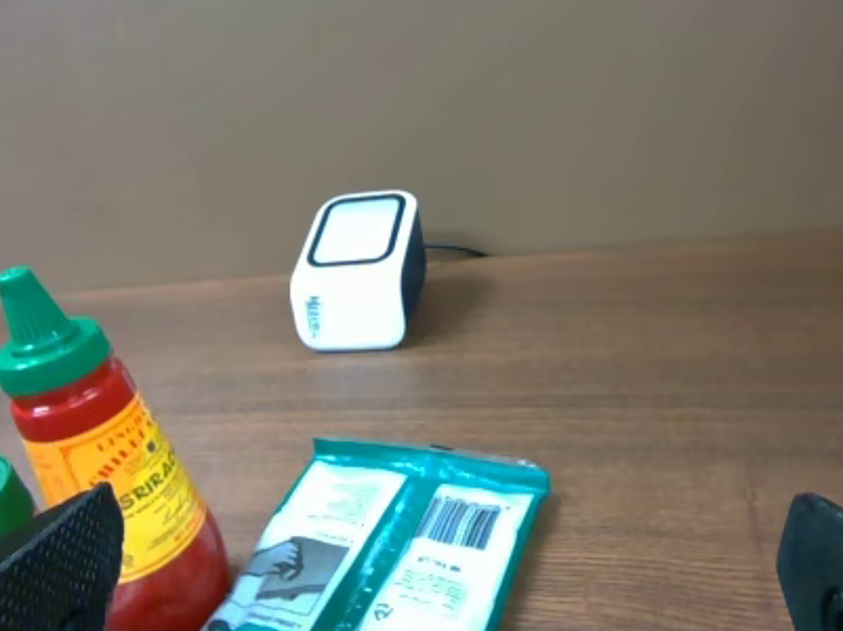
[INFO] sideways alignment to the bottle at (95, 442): 5.5 in left
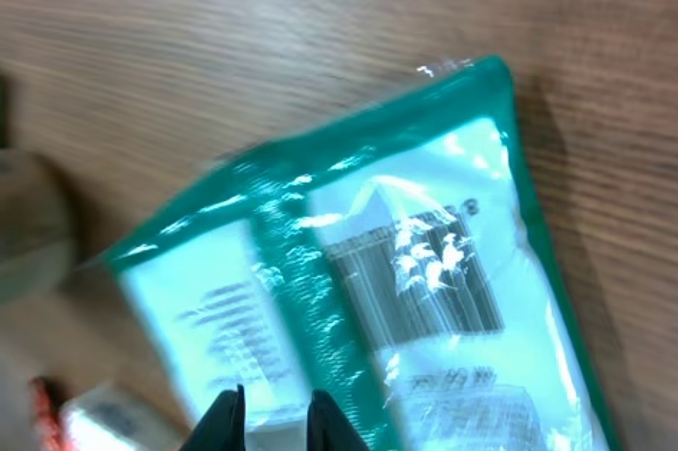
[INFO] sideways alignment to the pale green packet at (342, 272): 0.6 in right
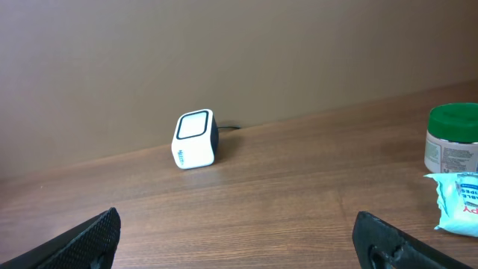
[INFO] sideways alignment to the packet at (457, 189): 9.4 in right
